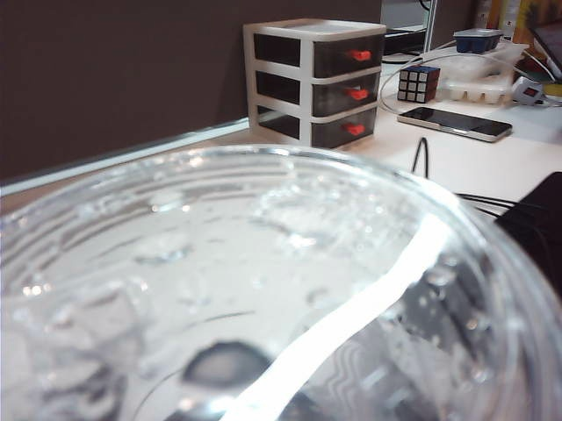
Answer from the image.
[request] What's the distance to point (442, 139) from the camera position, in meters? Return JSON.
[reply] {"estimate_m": 0.60}
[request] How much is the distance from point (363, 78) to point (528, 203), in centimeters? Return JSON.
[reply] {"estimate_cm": 26}
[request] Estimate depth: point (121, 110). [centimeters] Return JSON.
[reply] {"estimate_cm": 51}
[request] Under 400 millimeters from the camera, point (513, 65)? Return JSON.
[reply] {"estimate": false}
